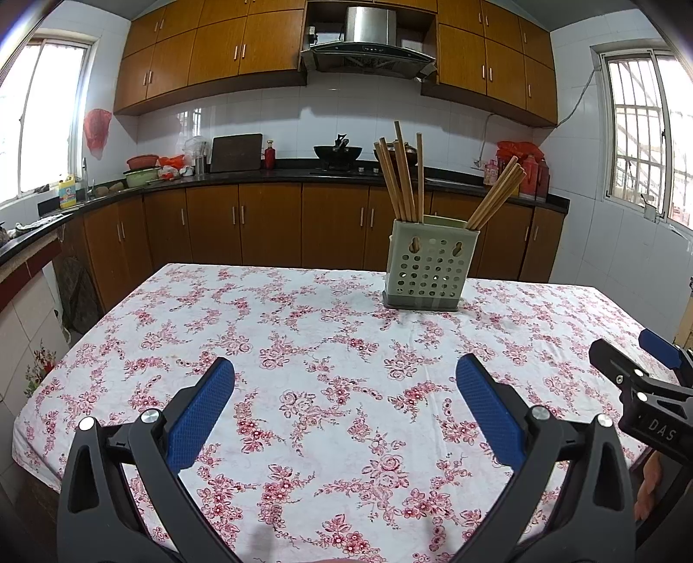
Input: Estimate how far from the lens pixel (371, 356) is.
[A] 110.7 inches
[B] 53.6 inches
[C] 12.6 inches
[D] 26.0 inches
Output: [C]
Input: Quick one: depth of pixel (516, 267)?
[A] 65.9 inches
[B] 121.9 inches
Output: [A]
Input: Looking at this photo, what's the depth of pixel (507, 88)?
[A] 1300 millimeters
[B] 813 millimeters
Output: [A]
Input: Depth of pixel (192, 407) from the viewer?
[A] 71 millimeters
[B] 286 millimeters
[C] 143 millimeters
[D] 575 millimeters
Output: [A]
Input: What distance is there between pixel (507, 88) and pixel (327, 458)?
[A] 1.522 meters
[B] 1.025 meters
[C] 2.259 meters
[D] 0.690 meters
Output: [C]
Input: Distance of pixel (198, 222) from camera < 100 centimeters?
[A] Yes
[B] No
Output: [B]
